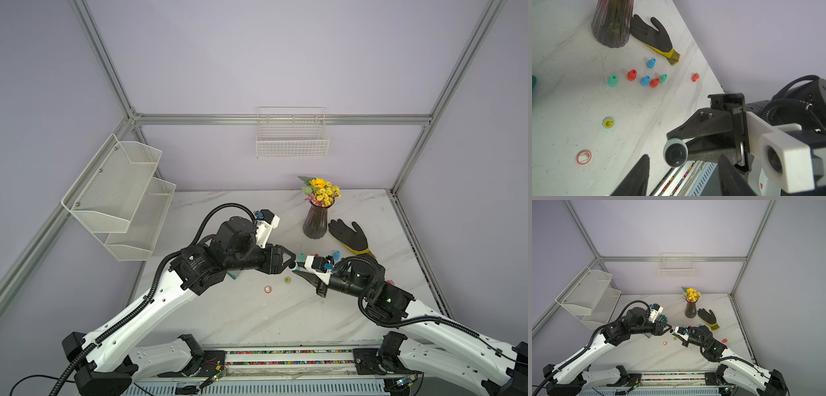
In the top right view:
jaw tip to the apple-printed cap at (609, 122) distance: 32cm
